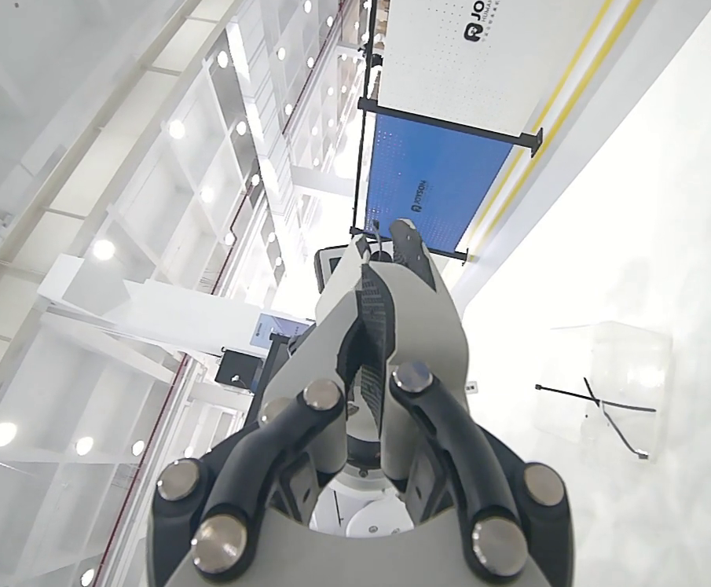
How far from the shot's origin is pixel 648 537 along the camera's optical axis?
0.23 m

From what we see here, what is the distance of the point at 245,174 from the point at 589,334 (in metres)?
4.75

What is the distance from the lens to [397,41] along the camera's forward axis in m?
1.70

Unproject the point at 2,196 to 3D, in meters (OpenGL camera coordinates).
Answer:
(-2.259, 0.611, -2.391)

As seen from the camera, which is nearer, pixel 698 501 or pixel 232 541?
pixel 232 541

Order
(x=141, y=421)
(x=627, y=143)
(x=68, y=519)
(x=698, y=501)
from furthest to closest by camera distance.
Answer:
(x=141, y=421), (x=68, y=519), (x=627, y=143), (x=698, y=501)

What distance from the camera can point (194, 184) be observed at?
3.82 metres

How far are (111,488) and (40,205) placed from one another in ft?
9.75

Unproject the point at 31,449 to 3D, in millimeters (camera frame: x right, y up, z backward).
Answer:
(-2437, -1180, -2947)

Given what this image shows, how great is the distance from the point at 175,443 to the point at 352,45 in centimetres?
572.6

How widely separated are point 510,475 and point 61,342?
145.55 inches

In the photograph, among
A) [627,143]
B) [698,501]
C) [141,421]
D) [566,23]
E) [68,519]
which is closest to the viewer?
[698,501]

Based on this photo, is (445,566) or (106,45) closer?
(445,566)

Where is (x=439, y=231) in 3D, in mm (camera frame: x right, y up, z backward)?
(601, 434, -2790)

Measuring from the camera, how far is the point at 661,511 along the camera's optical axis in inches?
9.07

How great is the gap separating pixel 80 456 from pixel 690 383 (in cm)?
434.1

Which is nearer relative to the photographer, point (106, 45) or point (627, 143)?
point (627, 143)

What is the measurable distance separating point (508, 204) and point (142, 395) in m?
3.87

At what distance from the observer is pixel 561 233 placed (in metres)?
0.45

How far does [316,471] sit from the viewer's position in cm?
8.8

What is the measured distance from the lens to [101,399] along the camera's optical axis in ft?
11.60

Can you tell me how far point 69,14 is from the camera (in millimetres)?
2417

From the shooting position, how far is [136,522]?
4137 millimetres
